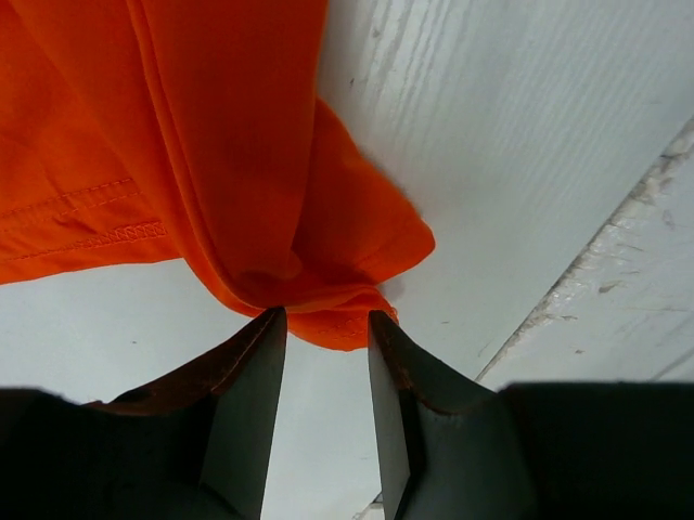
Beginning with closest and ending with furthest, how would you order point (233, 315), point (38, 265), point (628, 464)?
point (628, 464) < point (38, 265) < point (233, 315)

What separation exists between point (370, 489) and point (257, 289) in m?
0.301

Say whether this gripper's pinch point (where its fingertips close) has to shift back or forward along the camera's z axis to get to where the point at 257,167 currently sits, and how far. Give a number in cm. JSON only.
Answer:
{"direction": "back", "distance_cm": 2.4}

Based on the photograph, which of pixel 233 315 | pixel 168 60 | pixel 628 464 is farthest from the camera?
pixel 233 315

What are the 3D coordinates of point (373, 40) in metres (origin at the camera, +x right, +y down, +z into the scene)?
(0.009, -0.067, 0.125)

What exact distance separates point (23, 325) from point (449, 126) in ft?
0.683

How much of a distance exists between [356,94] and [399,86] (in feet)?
0.046

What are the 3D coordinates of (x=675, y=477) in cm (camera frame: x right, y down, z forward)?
(2.3, 1.5, 2.9)

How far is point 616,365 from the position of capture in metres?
0.257

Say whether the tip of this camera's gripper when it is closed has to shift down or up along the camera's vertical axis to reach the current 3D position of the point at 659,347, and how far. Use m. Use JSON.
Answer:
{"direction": "down", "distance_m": 0.031}

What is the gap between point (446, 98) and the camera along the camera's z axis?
0.454ft

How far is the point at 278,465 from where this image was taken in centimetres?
32.4

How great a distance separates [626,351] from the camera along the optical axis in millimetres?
247

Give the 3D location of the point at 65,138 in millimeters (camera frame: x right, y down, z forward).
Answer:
(-90, -42, 136)

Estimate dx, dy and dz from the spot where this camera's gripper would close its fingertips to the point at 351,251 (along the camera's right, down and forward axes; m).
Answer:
(0.009, -0.022, 0.011)

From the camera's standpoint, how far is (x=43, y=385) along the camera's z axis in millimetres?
230

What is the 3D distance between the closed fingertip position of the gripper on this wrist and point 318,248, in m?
0.026

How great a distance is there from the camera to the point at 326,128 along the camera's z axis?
0.133 m

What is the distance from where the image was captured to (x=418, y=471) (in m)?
0.061

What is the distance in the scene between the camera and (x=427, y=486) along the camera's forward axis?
0.062m

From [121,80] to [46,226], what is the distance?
0.074 m

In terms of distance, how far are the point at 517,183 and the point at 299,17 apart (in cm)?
10.2

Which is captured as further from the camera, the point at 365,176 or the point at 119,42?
the point at 365,176

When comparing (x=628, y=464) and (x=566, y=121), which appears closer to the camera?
(x=628, y=464)

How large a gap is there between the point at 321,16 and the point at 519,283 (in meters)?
0.149

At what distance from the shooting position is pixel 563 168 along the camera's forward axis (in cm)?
16.0
